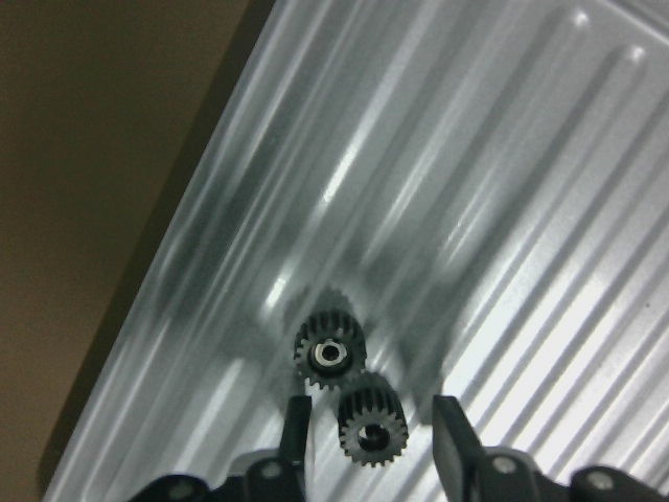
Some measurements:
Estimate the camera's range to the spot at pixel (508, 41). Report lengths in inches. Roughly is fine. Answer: 5 in
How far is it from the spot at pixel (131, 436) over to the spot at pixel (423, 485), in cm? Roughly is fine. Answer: 10 cm
